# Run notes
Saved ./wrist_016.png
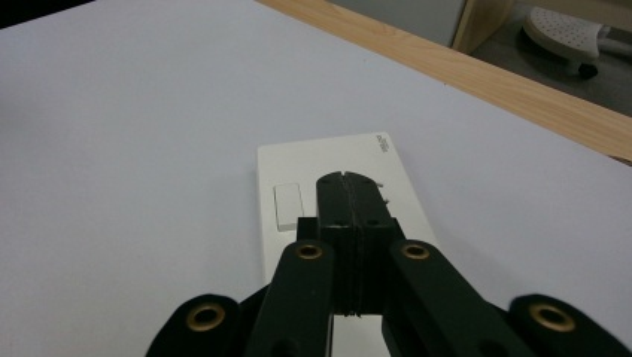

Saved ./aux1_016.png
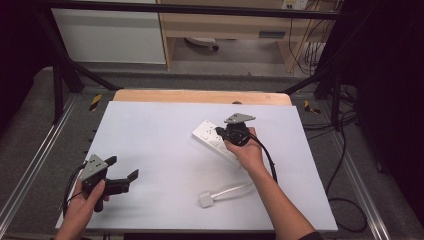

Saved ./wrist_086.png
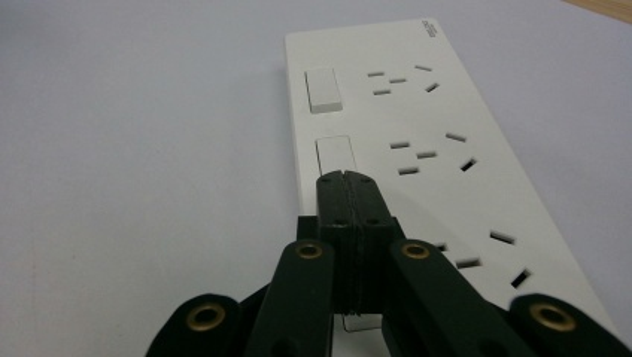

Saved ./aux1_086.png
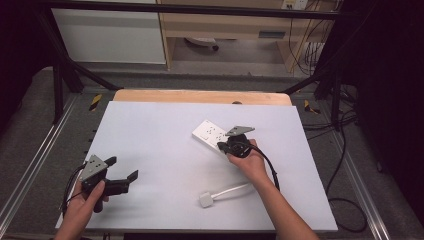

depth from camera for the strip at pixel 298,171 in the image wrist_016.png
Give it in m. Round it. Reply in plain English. The strip at pixel 298,171 in the image wrist_016.png sits about 0.19 meters away.
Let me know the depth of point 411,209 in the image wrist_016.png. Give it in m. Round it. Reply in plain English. 0.17 meters, roughly.
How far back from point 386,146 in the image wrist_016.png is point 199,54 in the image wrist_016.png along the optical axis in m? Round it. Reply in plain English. My estimate is 0.12 meters.
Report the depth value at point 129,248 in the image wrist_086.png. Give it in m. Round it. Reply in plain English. The depth is 0.14 meters.
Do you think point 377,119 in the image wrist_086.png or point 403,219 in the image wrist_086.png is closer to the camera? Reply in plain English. Point 403,219 in the image wrist_086.png is in front.
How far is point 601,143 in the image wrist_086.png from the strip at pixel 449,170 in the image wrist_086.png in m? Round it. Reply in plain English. ~0.10 meters
